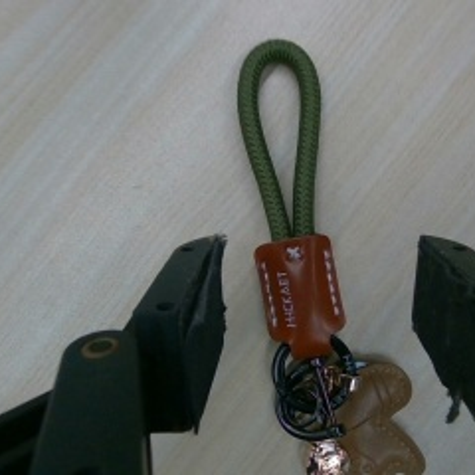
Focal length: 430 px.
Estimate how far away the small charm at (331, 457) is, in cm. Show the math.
True size ≈ 1.2 cm
Endpoints: (309, 457), (347, 457)
Size in pixels = 347 - 309 = 38 px
Depth = focal length × true size / size in pixels = 430 × 1.2 / 38 = 13.6 cm
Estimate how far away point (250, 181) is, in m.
0.147
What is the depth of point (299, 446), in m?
0.148
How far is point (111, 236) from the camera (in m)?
0.144
